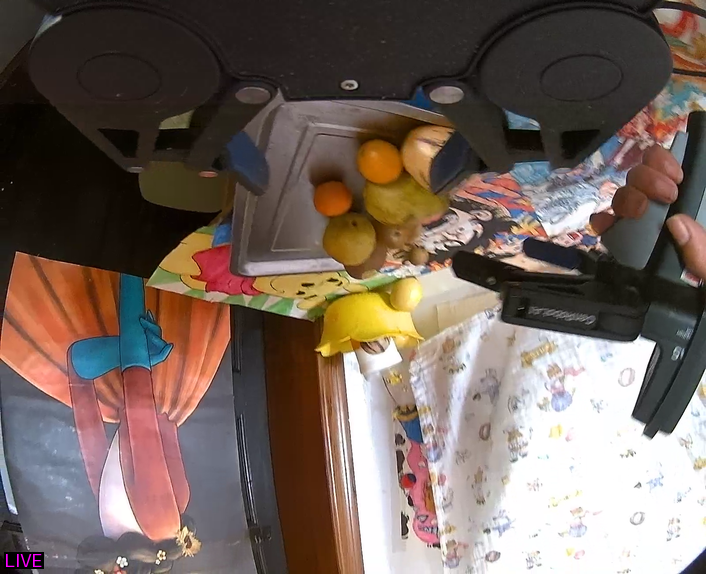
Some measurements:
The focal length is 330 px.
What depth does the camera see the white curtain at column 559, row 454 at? 0.412 metres.
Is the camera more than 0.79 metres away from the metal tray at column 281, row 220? No.
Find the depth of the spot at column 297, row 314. 0.689 metres.
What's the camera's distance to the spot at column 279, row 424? 0.762 metres.
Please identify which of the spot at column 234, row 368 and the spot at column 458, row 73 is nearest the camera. The spot at column 458, row 73.
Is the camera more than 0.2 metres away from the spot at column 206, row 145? No.
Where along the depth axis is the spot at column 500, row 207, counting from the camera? 0.361 metres.
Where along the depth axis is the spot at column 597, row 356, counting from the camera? 0.413 metres.
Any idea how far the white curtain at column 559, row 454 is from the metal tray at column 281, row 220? 0.568 metres.
